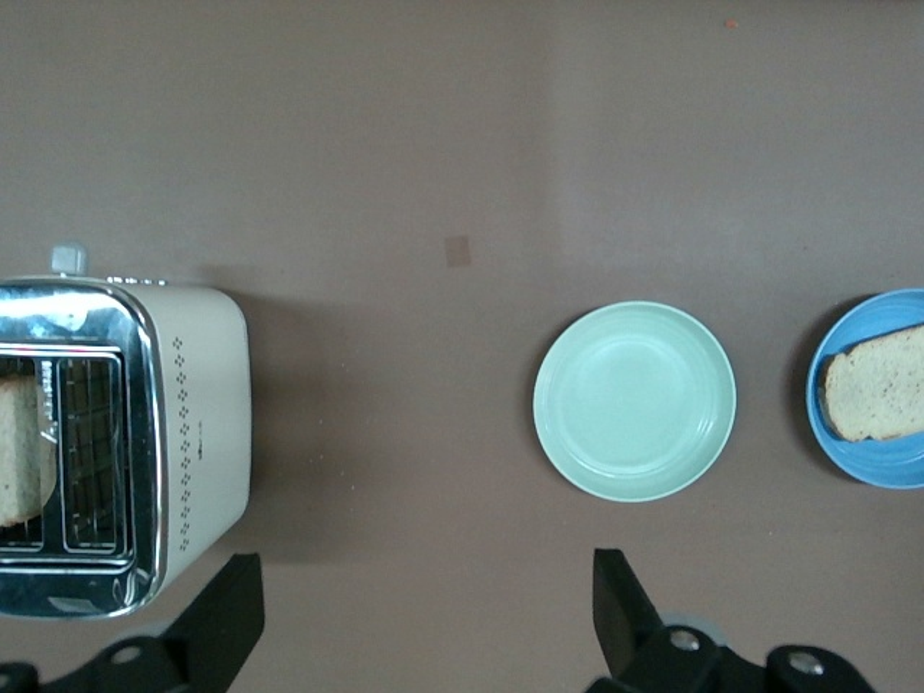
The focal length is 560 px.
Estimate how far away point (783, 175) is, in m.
0.549
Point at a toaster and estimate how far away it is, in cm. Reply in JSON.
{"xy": [126, 371], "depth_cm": 38.6}
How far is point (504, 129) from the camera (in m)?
0.547
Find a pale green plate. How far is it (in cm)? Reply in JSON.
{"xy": [633, 397], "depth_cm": 56.3}
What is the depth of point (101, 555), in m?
0.399
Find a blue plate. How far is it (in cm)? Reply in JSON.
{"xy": [881, 462], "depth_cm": 55.9}
